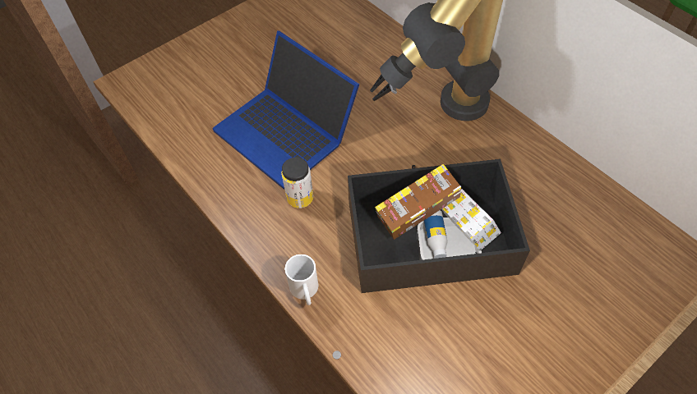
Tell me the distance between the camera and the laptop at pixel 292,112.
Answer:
Estimated at 1.73 m.
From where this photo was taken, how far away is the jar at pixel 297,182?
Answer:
Around 1.46 m.
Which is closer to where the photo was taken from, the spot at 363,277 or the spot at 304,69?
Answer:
Pretty sure it's the spot at 363,277.
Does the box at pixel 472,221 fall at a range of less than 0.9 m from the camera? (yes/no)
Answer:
no
